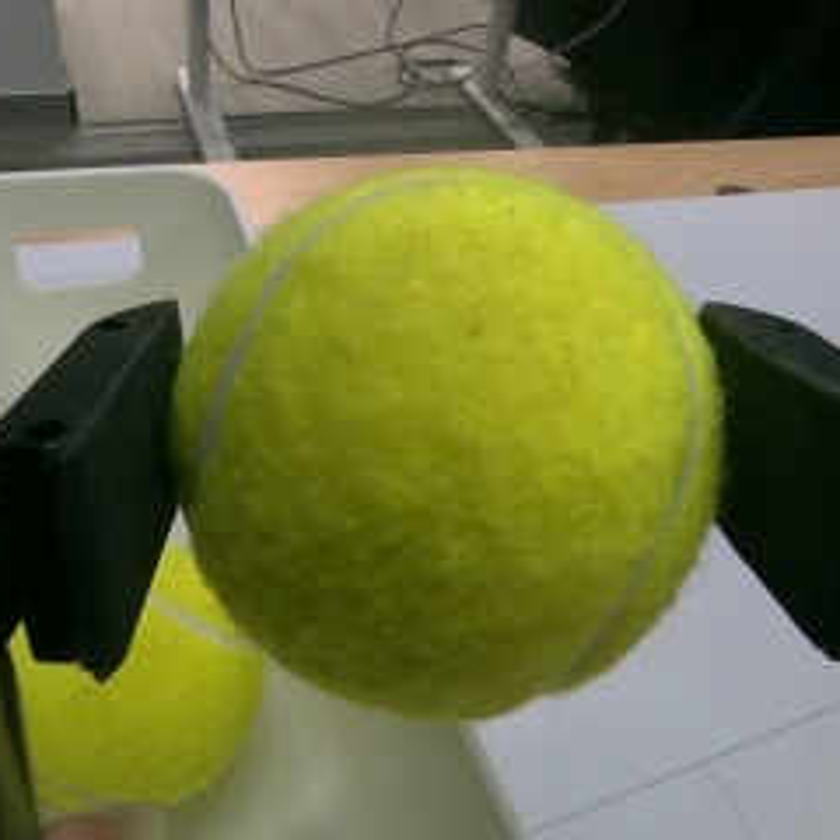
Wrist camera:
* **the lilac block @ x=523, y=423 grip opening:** not visible
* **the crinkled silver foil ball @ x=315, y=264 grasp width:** crinkled silver foil ball not visible
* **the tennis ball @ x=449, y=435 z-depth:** 7 centimeters
